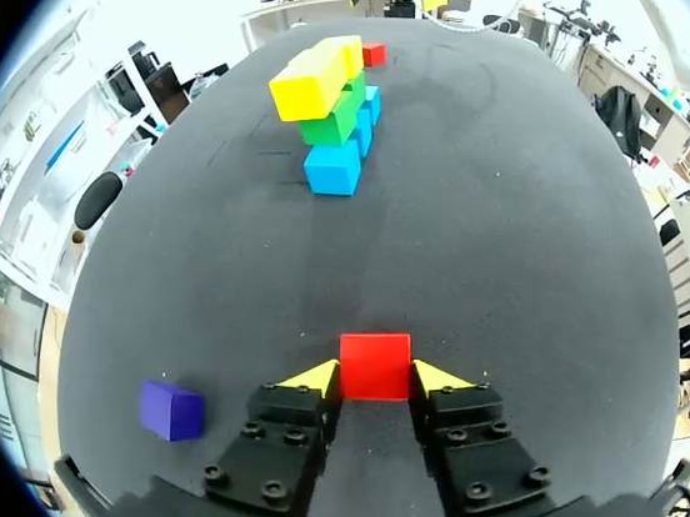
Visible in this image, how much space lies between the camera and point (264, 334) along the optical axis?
0.150 metres

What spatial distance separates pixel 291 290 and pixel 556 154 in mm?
275

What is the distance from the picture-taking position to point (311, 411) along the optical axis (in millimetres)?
67

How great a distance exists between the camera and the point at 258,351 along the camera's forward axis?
0.145 m

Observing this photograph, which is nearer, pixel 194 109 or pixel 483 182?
pixel 483 182

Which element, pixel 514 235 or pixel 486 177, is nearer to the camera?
pixel 514 235

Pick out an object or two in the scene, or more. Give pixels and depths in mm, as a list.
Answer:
- red cube [374, 361]: 109 mm

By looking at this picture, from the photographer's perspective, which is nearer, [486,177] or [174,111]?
[486,177]

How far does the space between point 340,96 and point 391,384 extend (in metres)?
0.172

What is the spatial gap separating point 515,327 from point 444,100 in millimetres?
244

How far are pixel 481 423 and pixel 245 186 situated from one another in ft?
0.746

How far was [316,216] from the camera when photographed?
184 mm

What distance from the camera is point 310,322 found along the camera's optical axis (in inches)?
5.86

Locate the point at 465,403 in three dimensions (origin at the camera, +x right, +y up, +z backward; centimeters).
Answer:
(3.5, -4.3, -6.3)

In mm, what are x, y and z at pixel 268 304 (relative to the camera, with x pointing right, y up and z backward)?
(-48, -28, -158)

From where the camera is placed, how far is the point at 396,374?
104mm

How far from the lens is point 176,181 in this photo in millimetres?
240

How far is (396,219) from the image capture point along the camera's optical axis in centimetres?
17.3
